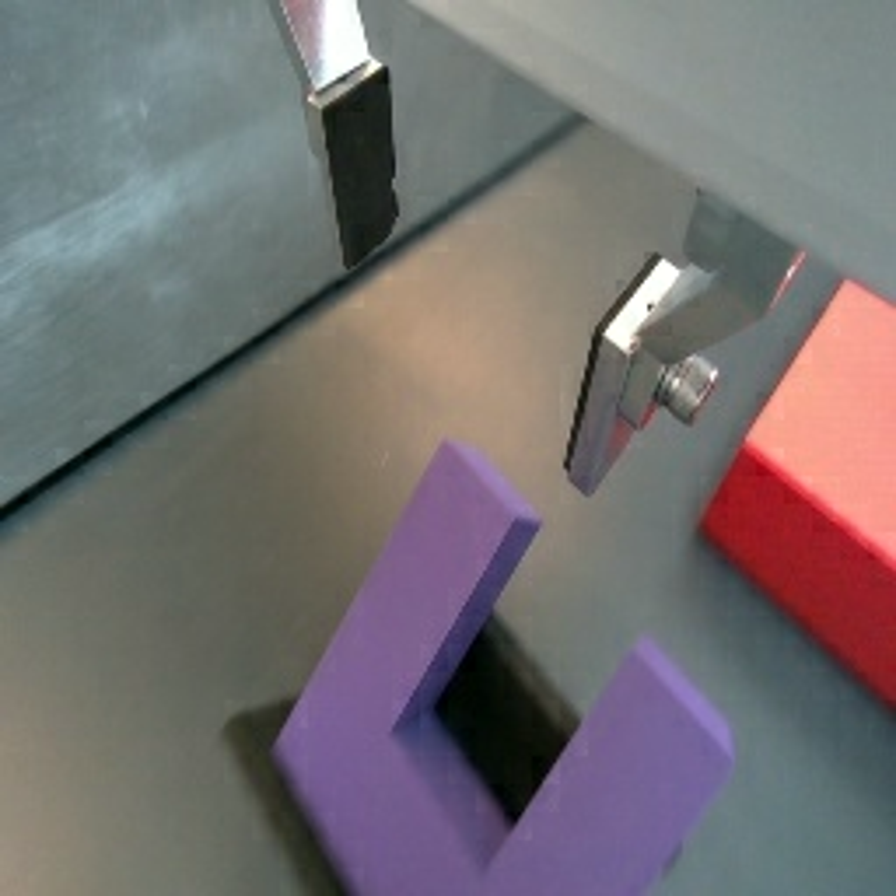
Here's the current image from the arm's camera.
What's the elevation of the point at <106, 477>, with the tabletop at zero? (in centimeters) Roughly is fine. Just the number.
0

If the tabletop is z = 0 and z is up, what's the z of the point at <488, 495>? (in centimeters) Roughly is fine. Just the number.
9

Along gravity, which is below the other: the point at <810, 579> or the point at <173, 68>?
point at <810, 579>

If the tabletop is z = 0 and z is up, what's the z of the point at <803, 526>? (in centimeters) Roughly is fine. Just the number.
4

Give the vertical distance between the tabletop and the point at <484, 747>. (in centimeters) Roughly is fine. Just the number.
3

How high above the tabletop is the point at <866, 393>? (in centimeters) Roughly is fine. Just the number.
5

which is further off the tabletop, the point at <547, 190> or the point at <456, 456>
point at <456, 456>

